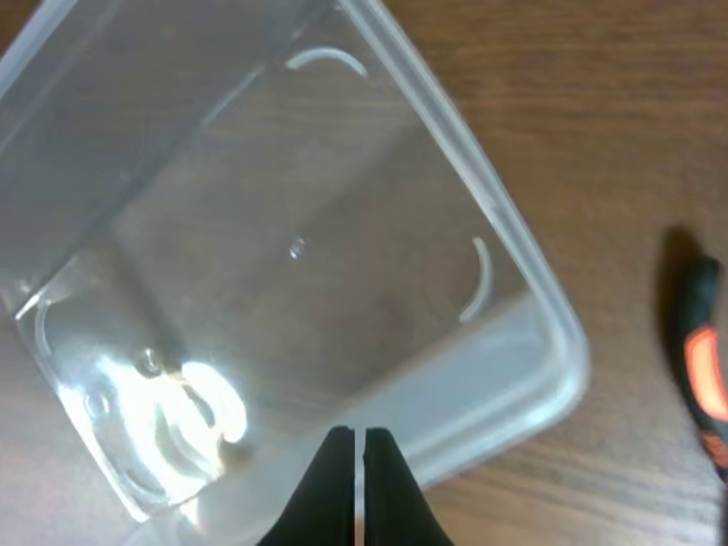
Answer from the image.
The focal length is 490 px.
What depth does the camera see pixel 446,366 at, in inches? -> Around 9.2 inches.
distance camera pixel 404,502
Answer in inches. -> Around 2.5 inches.
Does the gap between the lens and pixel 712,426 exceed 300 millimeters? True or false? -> False.
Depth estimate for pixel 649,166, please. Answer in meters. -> Around 0.196 meters.
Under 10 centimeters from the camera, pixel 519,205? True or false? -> False.
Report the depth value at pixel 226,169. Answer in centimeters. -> Around 25.6 centimeters.
